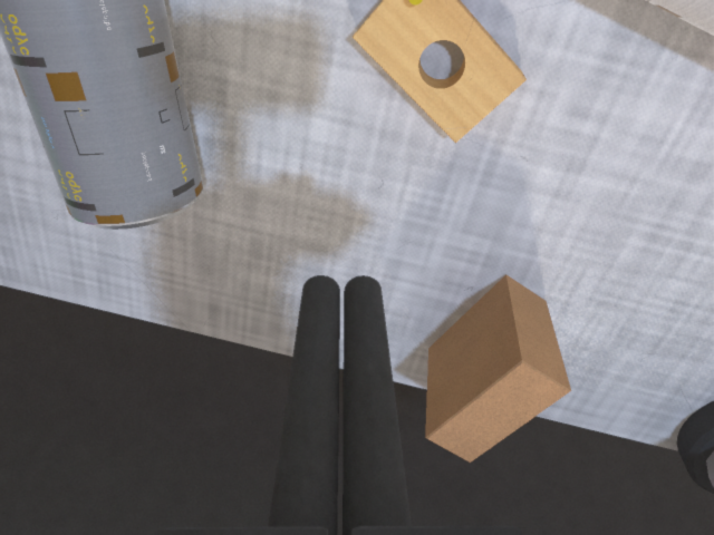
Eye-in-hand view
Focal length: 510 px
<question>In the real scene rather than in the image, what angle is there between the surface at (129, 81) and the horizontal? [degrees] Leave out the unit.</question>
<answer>50</answer>
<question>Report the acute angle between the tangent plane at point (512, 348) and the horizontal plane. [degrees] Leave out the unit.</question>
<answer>90</answer>
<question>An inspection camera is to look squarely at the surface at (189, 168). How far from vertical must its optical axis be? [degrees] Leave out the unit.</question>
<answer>87</answer>
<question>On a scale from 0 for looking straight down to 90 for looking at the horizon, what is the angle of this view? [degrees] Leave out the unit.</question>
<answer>34</answer>
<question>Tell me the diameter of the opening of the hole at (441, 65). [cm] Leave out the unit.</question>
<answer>2</answer>
